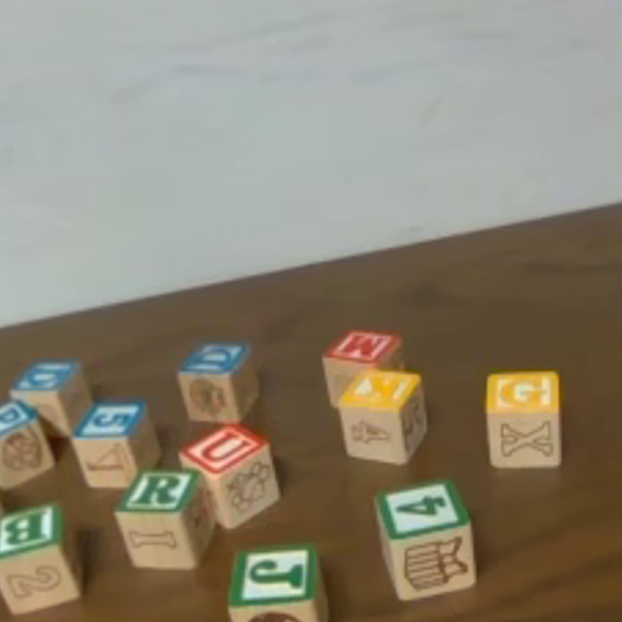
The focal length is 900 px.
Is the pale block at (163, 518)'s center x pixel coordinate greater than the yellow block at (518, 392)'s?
No.
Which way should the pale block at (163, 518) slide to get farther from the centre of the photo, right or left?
Left.
